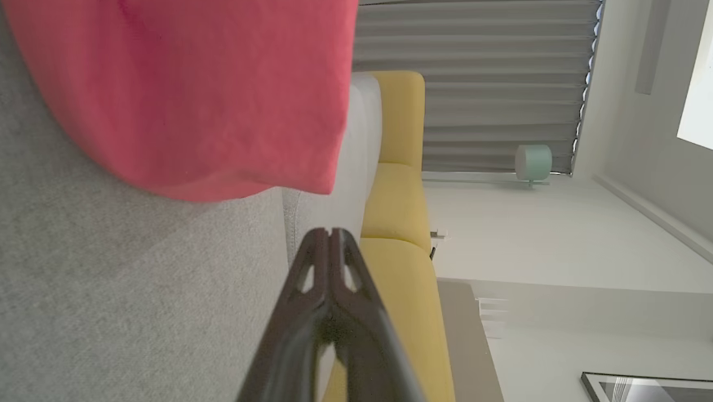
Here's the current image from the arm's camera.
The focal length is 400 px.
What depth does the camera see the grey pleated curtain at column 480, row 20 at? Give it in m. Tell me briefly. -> Close to 3.38 m.
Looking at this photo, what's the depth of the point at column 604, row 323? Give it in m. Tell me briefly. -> 2.08 m, roughly.
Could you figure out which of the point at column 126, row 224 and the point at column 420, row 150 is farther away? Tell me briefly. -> Farther: the point at column 420, row 150
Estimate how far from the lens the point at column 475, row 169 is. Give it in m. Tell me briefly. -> About 3.84 m.
